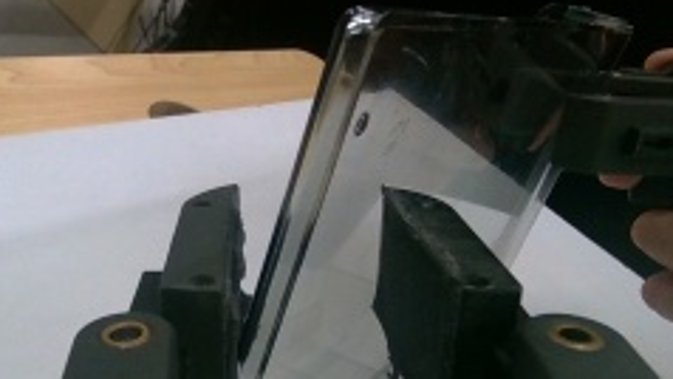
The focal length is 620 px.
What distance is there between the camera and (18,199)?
254 millimetres

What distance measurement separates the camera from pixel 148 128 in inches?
13.78

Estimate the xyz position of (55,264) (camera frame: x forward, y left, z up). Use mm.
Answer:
(236, 114, -30)

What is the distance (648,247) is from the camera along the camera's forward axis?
27.4 centimetres

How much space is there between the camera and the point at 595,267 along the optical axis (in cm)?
49.1

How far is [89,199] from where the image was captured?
27.7cm

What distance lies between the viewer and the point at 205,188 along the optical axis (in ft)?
1.081

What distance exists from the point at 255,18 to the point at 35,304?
1223 mm

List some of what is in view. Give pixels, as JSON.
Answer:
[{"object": "lid", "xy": [357, 176]}]

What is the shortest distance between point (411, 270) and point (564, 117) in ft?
0.425

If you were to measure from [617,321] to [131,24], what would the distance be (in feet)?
5.143

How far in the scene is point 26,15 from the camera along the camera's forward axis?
1.766 meters

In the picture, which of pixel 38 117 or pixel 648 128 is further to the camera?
pixel 38 117

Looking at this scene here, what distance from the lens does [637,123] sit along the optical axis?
0.663ft

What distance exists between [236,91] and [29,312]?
302 millimetres

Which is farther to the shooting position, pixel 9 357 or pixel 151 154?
pixel 151 154

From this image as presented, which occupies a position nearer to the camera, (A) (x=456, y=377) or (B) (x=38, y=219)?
(A) (x=456, y=377)

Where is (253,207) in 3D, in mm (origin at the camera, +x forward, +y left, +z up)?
(338, 47, -10)
